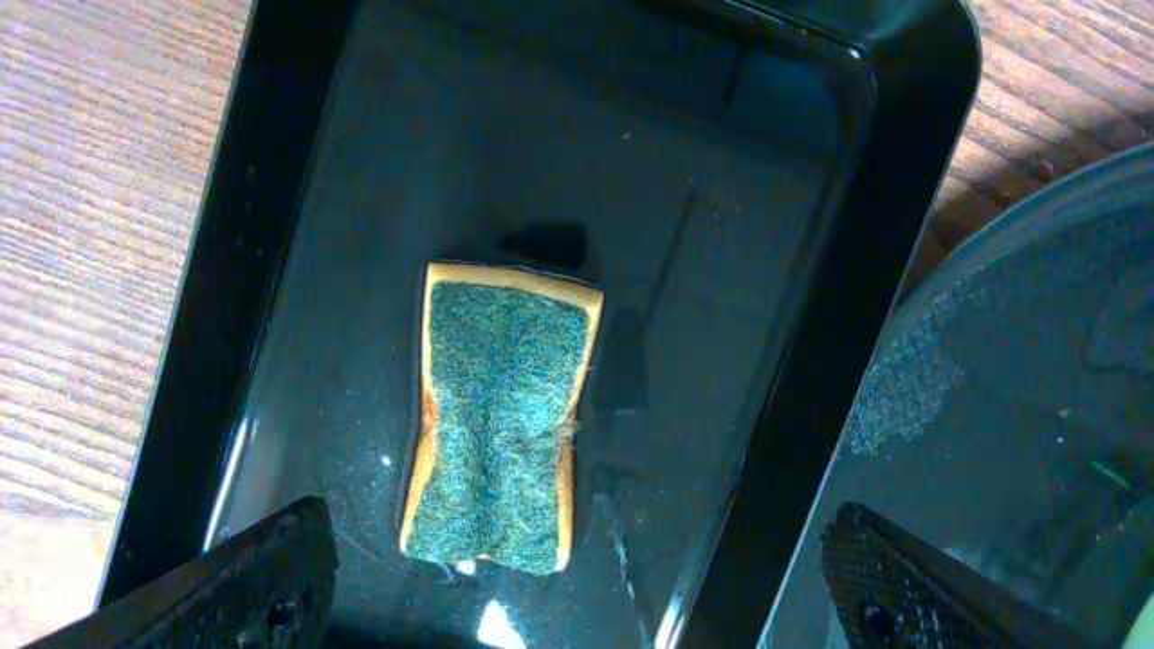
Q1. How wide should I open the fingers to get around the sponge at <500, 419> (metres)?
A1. 0.047

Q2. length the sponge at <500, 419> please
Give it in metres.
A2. 0.093

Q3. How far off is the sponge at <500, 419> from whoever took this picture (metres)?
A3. 0.175

